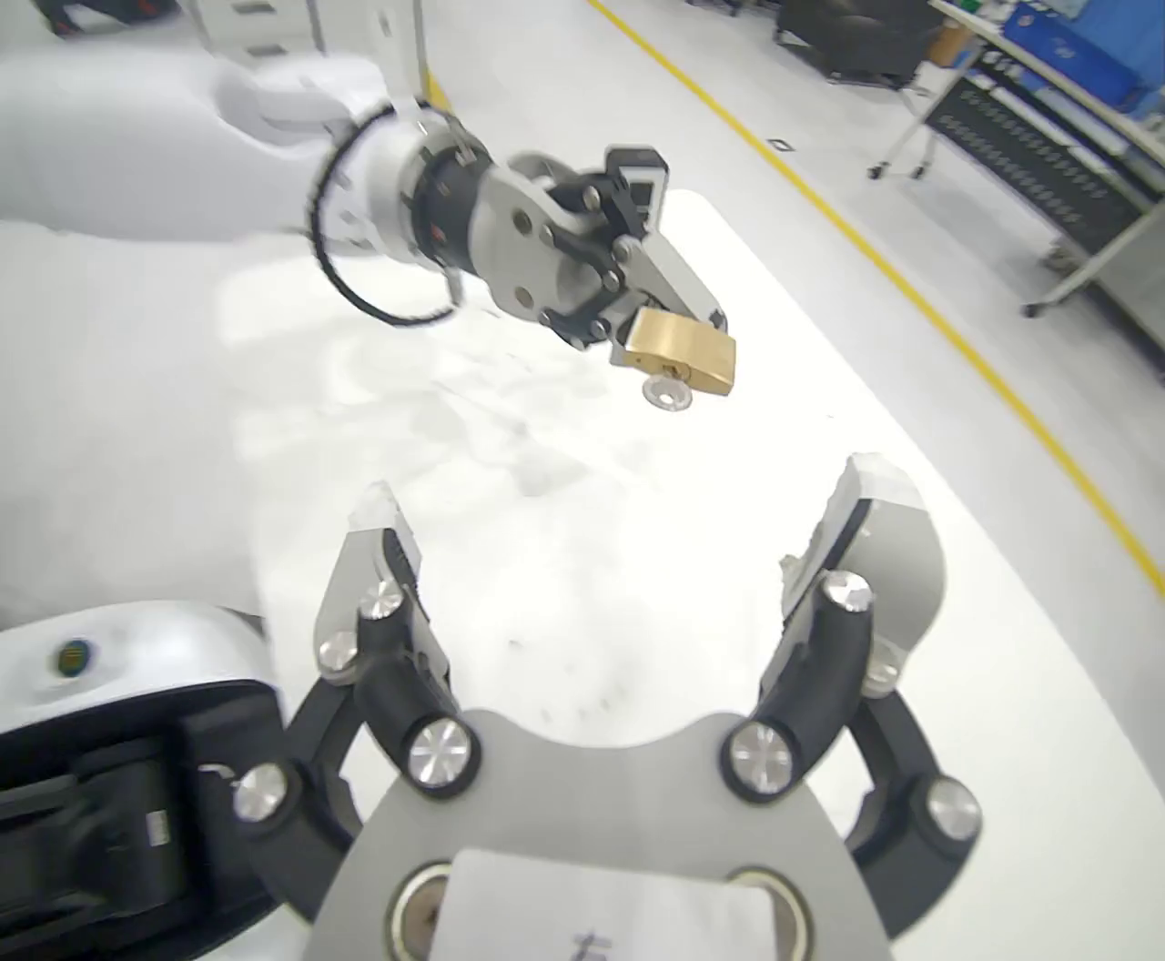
How much distance separates the camera from the brass lock? -> 177 millimeters
Estimate the physical length of the brass lock from the picture. -> 46 millimeters
